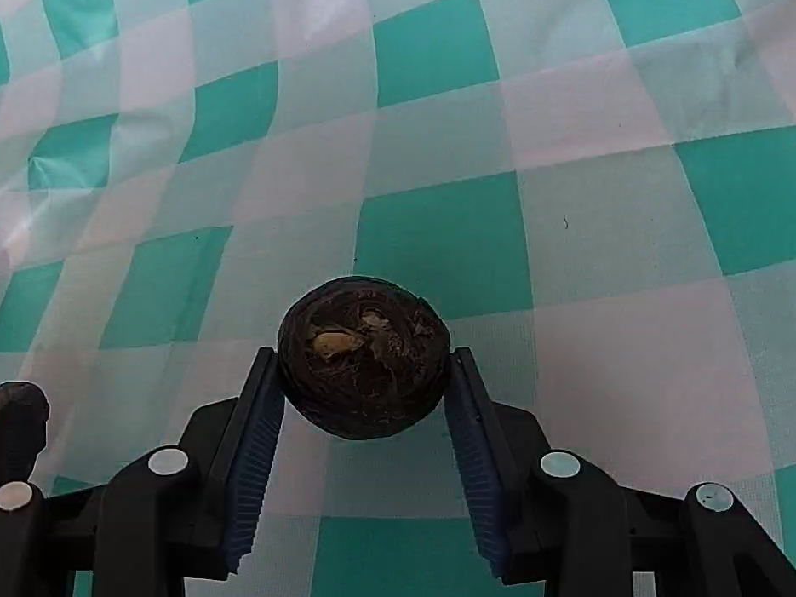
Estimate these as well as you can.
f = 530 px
- The small dark fruit at pixel (362, 348) width?
a) 3.8 cm
b) 2.2 cm
- a) 3.8 cm
- I want the one farther from the camera, the small dark fruit at pixel (362, 348) or the teal checked cloth at pixel (632, 33).
a) the small dark fruit
b) the teal checked cloth
- b) the teal checked cloth
